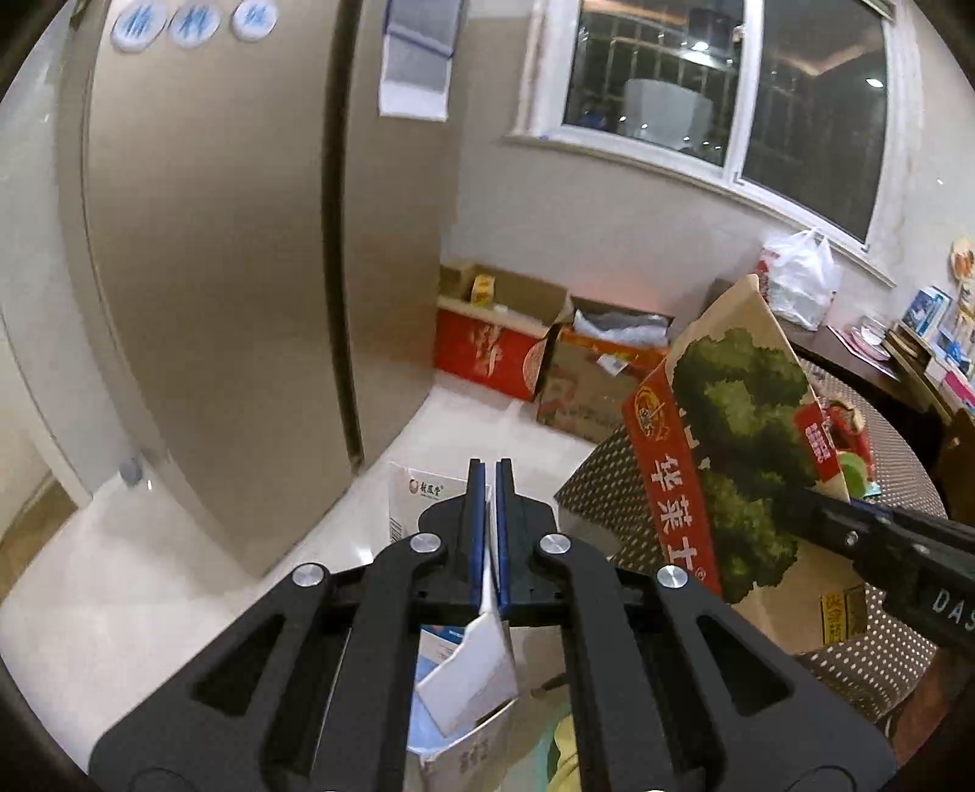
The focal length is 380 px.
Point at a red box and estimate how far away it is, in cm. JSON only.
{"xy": [495, 348], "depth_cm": 134.0}
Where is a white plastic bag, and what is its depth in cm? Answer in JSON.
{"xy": [800, 276], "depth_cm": 80.7}
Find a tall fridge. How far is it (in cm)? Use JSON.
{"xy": [251, 226], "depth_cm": 44.3}
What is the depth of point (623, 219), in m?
1.149
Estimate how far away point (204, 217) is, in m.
0.358
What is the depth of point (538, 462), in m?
1.189
